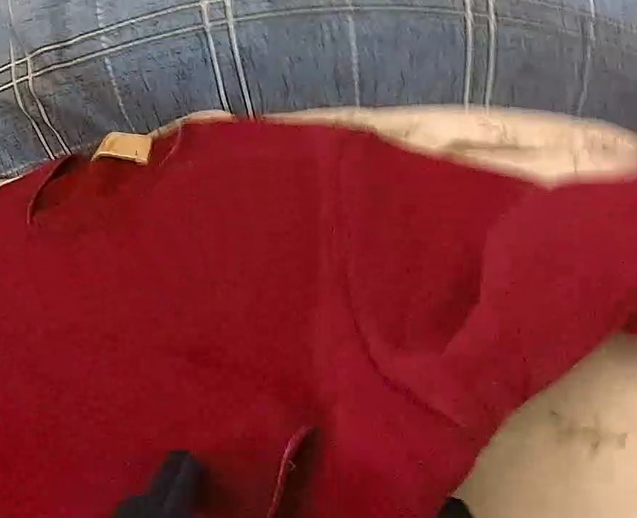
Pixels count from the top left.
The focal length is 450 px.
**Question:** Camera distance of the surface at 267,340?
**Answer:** It's roughly 13.5 cm from the lens.

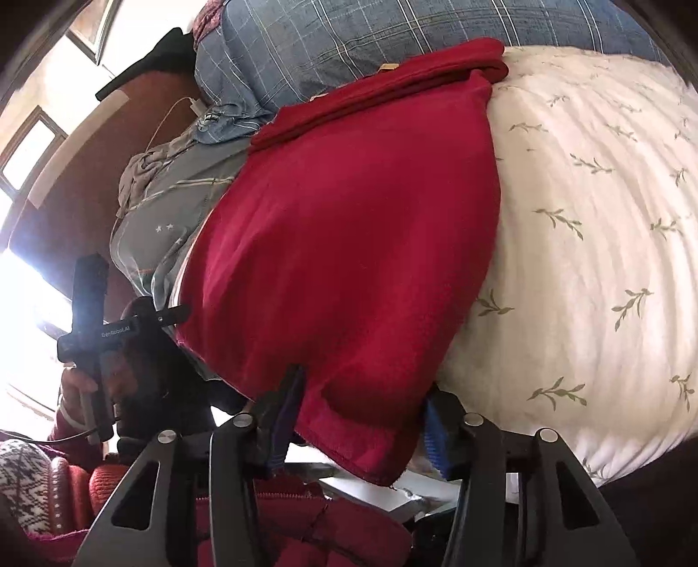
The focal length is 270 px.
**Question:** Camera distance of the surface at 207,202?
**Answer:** It's roughly 45.9 cm from the lens.

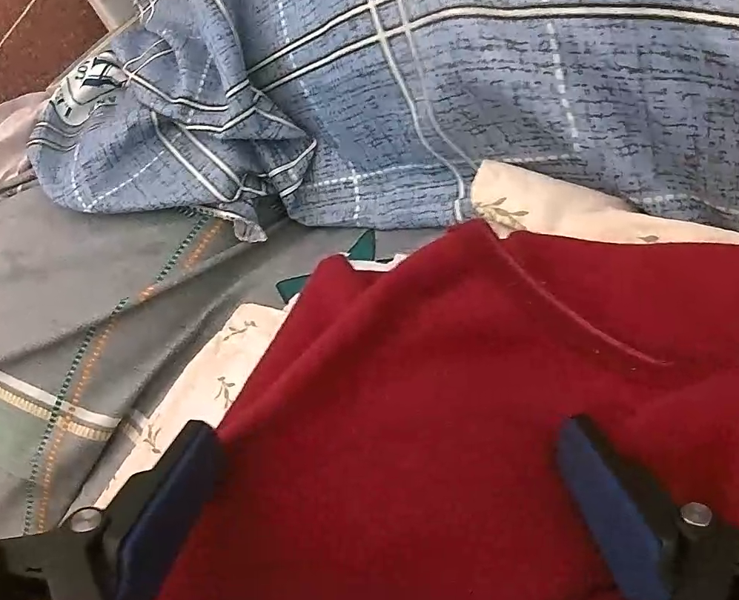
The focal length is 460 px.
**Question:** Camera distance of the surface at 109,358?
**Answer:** It's roughly 24.0 cm from the lens.

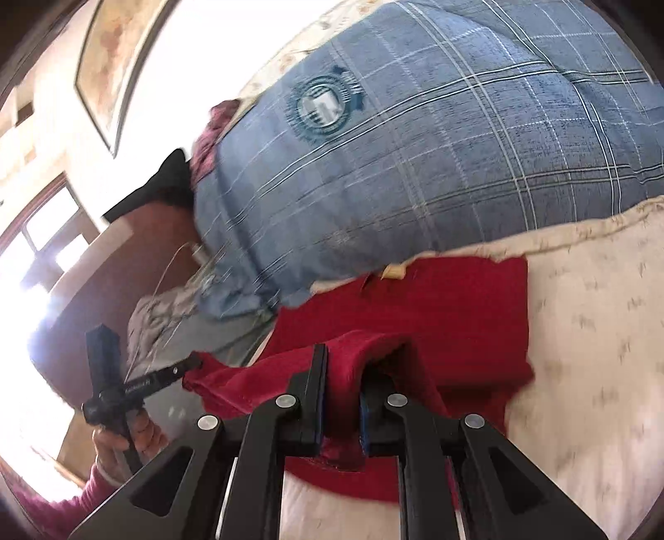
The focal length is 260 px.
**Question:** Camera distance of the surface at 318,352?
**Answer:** It's roughly 10.7 cm from the lens.

